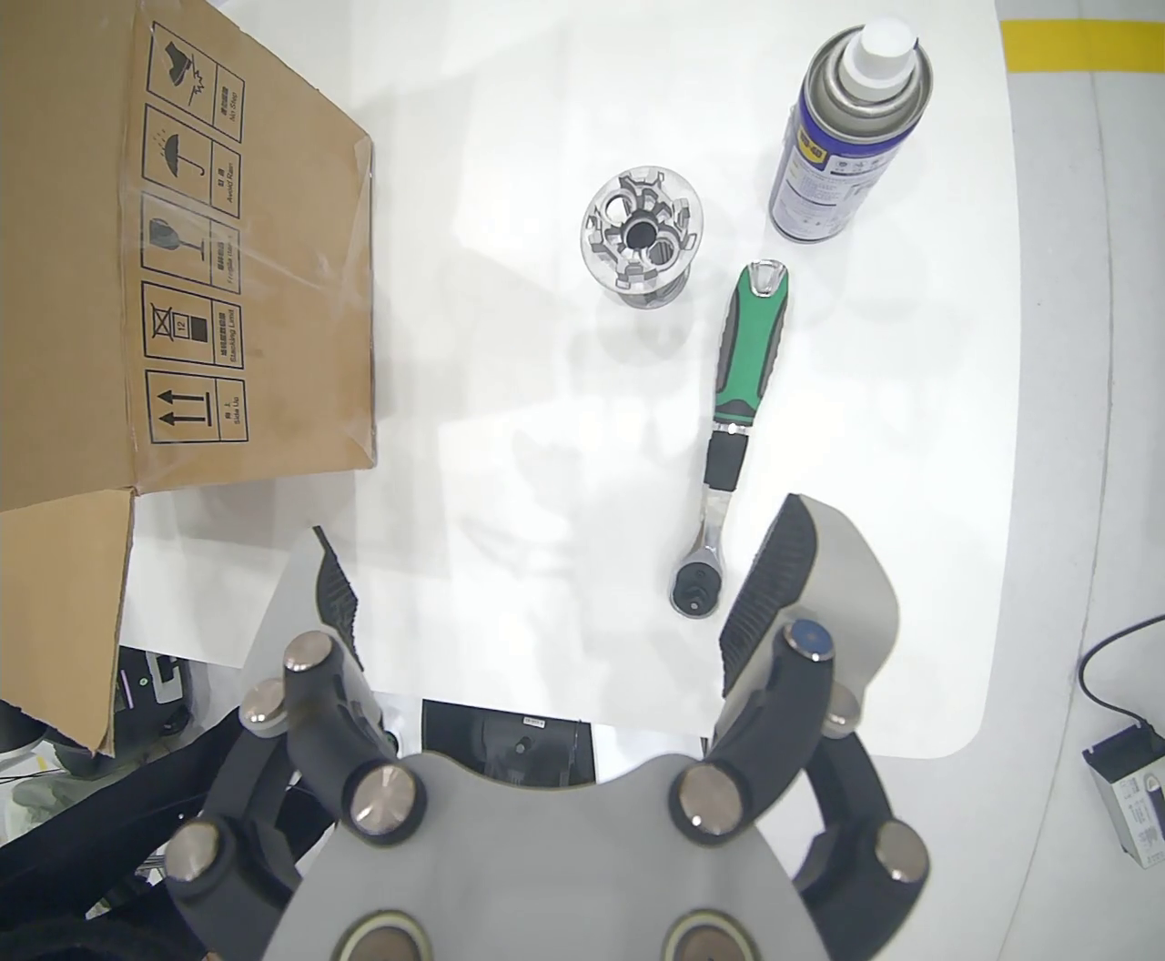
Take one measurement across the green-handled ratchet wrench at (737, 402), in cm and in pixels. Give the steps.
Physical size ≈ 20.7 cm
Opposite edges: (695, 617), (766, 260)
Apparent size = √((766 - 695)² + (617 - 260)²) = 364 px
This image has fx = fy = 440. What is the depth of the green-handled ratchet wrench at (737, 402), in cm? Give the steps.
Distance from the camera = focal length · physical size / apparent size = 440 · 20.7 / 364 = 25.0 cm
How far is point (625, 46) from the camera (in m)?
0.242
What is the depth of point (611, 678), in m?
0.312
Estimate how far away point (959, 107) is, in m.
0.200
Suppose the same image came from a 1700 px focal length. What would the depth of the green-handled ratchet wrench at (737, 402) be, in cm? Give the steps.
Distance from the camera = focal length · physical size / apparent size = 1700 · 20.7 / 364 = 96.7 cm
